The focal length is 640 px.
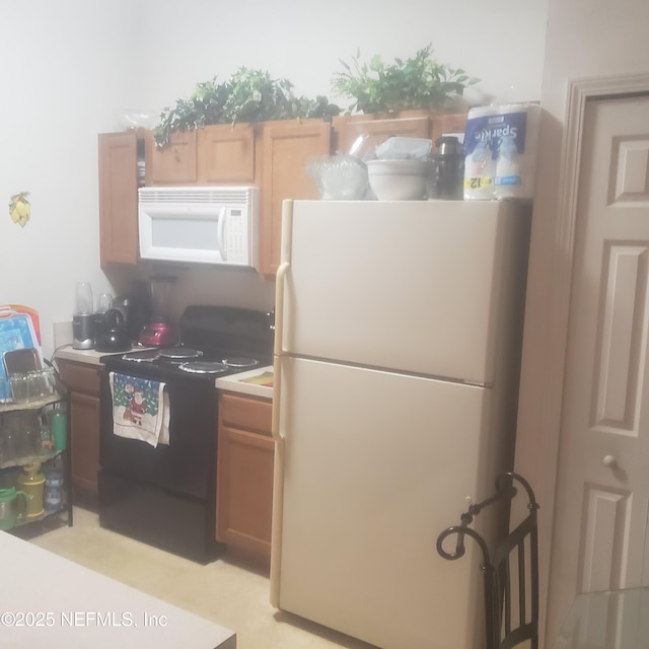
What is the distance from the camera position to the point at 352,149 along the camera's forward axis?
2.64 meters

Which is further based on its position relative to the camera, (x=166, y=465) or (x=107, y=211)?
(x=107, y=211)

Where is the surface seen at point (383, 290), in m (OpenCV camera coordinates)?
(0.20, -0.11, 2.15)

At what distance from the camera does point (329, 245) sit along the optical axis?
7.34 ft

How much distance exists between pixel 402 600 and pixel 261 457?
0.85 m

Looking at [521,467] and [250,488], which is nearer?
[521,467]

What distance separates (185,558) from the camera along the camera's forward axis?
296 cm

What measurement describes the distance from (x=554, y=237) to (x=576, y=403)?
0.54m

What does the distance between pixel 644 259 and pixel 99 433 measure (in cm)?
258

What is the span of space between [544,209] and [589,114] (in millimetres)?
310

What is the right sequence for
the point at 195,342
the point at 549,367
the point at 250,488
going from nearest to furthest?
the point at 549,367 → the point at 250,488 → the point at 195,342

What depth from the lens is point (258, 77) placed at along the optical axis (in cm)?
294

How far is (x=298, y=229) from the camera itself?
90.4 inches

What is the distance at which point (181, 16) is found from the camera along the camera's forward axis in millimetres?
3523

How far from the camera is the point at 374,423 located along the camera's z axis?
7.24 feet

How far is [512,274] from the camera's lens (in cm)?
209

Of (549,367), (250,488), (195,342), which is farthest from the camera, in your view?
(195,342)

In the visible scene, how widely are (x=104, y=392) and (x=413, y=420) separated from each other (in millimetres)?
1705

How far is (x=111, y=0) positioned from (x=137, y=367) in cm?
208

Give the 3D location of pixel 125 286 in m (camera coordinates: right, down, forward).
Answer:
(-1.19, -0.23, 3.82)

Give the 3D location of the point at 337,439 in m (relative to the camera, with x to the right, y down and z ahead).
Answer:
(0.05, 0.41, 2.29)

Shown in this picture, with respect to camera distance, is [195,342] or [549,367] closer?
[549,367]

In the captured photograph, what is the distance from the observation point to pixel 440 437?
2092 millimetres
